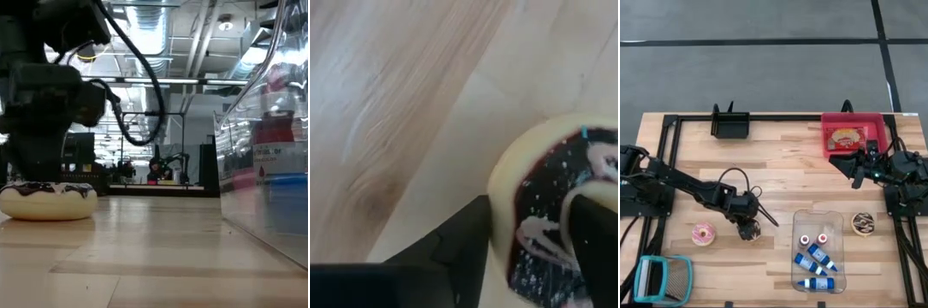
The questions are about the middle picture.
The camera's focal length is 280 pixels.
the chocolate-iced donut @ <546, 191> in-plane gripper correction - 0.3 cm to the right and 1.3 cm up
